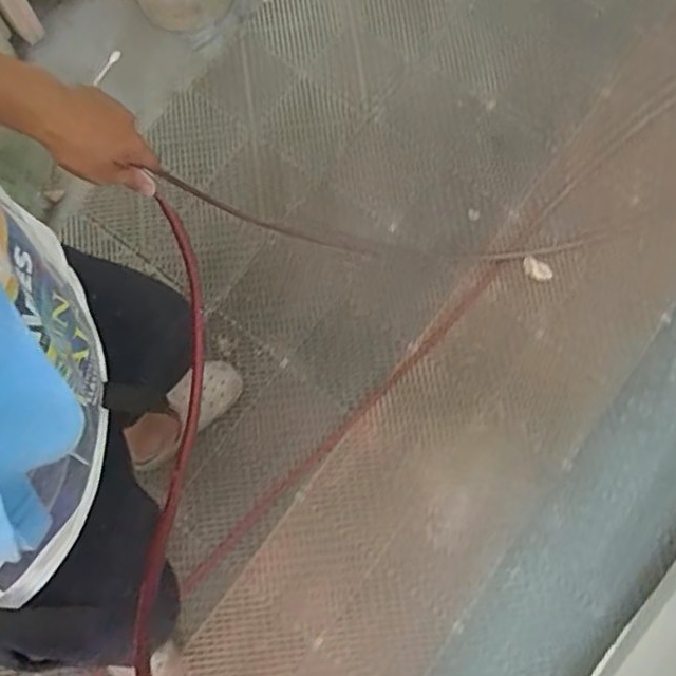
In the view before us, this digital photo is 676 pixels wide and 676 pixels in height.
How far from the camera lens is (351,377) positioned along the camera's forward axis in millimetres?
1478

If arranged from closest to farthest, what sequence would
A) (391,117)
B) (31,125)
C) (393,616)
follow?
1. (31,125)
2. (393,616)
3. (391,117)

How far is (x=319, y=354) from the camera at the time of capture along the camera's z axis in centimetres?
147.8

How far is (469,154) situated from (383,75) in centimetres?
29.1

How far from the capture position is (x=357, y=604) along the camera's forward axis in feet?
4.63

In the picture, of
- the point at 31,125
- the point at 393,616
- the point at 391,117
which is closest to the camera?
the point at 31,125

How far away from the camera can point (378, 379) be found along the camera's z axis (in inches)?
58.48

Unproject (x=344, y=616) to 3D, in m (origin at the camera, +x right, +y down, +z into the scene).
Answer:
(0.011, 0.562, 1.404)

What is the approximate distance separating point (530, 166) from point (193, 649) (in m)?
1.27

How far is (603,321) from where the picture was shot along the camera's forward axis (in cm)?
151.4

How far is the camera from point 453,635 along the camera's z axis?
4.545ft

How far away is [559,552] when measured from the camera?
4.691 feet

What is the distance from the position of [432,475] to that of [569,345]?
416 mm

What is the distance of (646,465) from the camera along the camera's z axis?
4.839 feet

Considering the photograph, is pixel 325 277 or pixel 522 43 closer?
pixel 325 277

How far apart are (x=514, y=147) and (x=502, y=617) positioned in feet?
3.35

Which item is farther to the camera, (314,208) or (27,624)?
(314,208)

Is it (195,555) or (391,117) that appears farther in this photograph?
(391,117)

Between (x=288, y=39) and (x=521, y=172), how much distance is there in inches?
25.38

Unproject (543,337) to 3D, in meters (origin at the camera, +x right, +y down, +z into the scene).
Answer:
(0.449, -0.004, 1.510)

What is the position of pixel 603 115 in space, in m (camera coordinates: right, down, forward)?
(0.634, -0.534, 1.615)

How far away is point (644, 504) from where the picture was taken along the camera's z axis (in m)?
1.45

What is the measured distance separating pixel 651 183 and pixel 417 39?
2.135 feet
